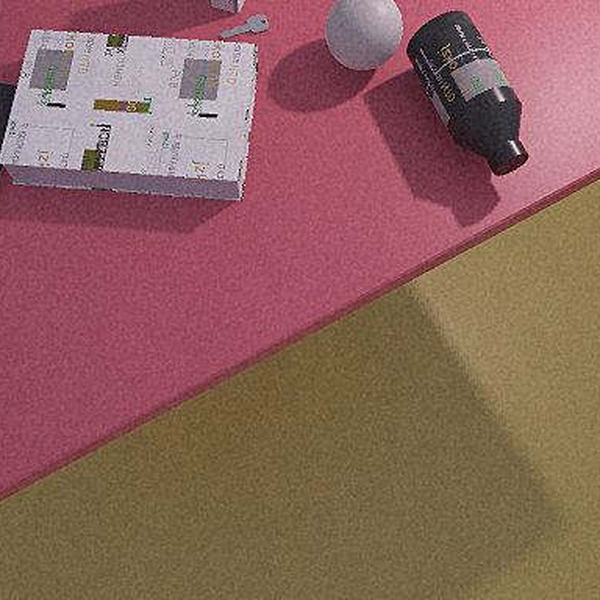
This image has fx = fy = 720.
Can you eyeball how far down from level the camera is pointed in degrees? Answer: 70
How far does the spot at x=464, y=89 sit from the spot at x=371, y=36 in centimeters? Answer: 9
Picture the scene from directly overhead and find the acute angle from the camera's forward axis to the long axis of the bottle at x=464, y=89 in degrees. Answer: 24
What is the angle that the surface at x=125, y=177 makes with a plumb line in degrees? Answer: 2
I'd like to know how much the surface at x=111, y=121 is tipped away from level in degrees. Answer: 0
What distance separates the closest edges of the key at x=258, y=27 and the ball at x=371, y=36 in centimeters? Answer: 6
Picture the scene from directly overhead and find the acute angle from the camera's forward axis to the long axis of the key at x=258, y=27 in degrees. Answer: 67
